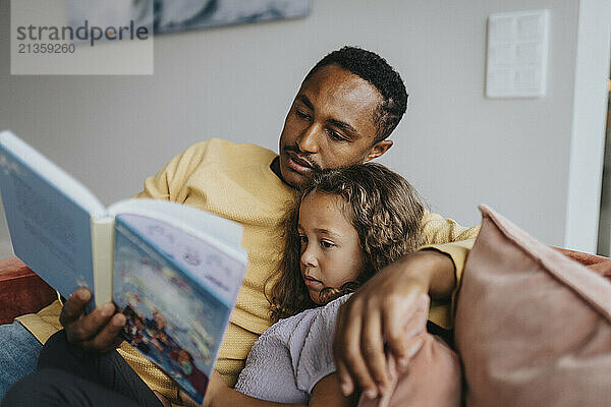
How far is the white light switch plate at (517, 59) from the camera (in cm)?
159.3
